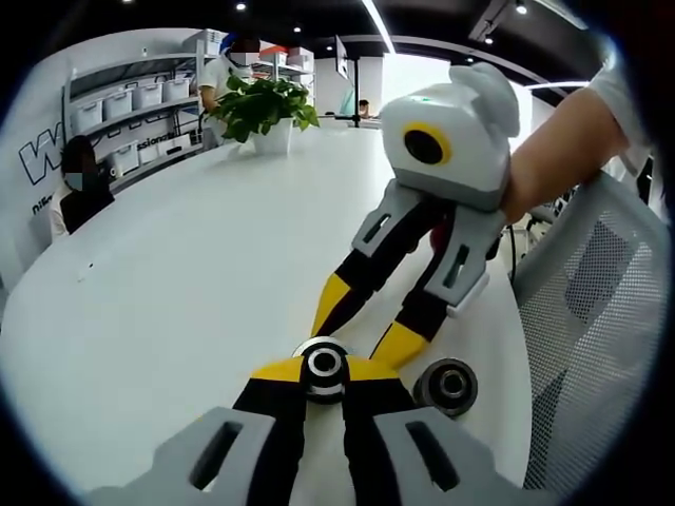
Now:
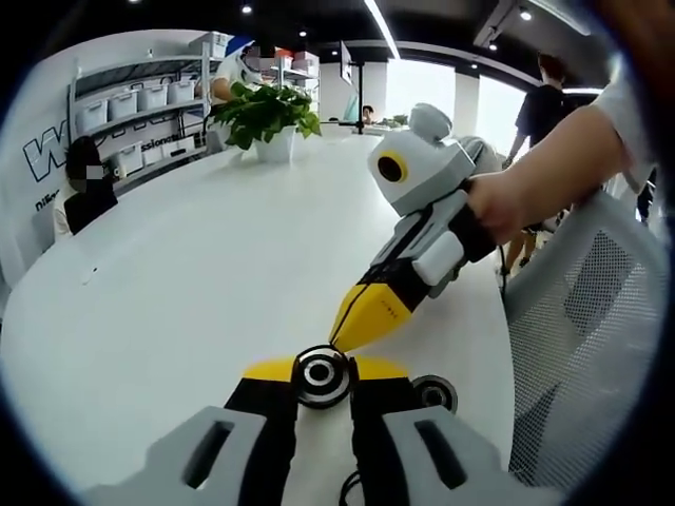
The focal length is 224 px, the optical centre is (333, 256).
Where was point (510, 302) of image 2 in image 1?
[518, 288]
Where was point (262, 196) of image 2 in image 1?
[261, 187]
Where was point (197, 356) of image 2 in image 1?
[197, 350]
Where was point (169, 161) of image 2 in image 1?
[165, 159]
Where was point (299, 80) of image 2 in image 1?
[293, 76]
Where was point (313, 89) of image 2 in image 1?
[309, 84]
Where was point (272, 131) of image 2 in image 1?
[269, 123]
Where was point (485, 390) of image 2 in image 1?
[502, 375]
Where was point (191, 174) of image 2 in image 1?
[188, 169]
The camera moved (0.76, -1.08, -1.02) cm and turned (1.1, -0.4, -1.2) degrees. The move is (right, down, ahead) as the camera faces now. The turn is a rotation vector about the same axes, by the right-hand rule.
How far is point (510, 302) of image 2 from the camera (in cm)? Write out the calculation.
Match in image 1: (518, 288)
Lens distortion: too large to triangulate
Depth by eye: about 20.5 cm
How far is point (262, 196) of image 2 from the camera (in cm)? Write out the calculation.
Match in image 1: (261, 187)
Lens distortion: small
Corrected for the turn = (261, 187) rotated by (-1.1, 0.4, 1.2) degrees = (265, 190)
Shift in y = 190 - 196 = -6 px, too small to triangulate
Depth by eye: about 43.3 cm
